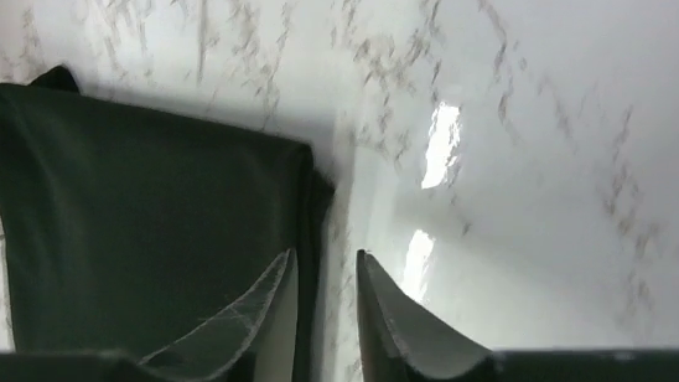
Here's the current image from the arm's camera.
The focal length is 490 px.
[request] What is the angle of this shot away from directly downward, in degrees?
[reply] Around 36°.
